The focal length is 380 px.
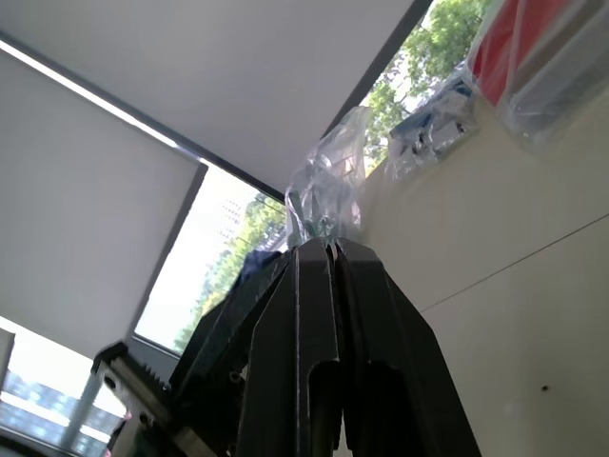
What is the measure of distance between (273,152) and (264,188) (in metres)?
0.106

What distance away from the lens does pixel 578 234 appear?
0.226m

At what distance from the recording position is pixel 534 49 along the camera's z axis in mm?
292

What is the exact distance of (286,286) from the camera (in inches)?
2.87

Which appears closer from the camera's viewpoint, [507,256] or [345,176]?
[507,256]

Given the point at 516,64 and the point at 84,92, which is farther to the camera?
the point at 84,92

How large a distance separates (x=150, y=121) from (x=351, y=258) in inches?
36.55

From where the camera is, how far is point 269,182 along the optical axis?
92.5 cm

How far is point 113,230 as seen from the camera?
101.9 centimetres

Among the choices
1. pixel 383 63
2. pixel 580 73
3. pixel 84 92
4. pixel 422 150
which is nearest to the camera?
pixel 580 73

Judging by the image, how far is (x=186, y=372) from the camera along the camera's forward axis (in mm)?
132

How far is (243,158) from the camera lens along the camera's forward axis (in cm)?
89.8

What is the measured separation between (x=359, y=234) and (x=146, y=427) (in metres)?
0.472

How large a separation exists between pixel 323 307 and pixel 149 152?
0.957 m

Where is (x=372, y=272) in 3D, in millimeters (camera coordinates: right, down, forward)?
(14, 9, 74)

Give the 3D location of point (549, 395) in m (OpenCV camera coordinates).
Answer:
(0.129, 0.086, 0.190)

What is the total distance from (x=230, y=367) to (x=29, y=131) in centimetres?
106.4

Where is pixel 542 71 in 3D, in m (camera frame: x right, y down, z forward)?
(0.187, -0.120, 0.283)

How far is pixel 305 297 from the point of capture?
67mm

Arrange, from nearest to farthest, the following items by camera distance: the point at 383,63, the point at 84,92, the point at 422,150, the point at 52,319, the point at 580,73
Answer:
the point at 580,73, the point at 422,150, the point at 383,63, the point at 84,92, the point at 52,319

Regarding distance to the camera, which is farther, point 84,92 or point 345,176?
point 84,92

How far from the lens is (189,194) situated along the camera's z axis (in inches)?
37.66

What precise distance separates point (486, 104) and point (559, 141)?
0.533 ft
